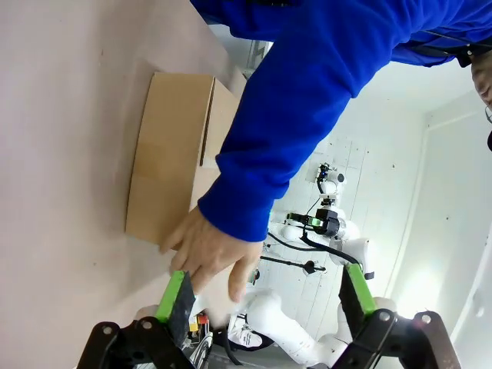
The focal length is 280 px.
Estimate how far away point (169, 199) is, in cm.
37.4
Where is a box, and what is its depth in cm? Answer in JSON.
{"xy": [190, 109], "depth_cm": 35.9}
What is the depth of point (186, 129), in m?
0.362
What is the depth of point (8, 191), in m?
0.202
